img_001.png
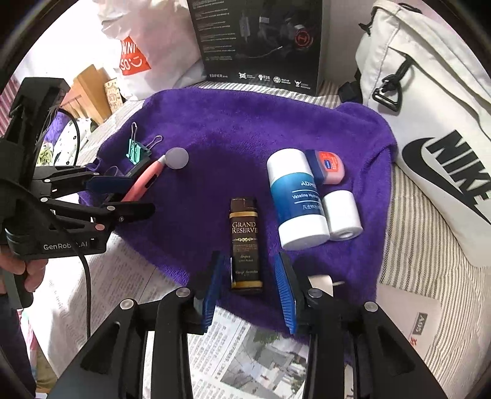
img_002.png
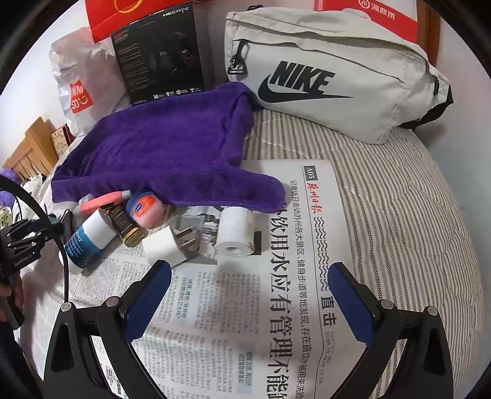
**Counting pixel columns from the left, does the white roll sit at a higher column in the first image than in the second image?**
yes

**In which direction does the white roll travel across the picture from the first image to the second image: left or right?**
left

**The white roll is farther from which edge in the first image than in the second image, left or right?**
left

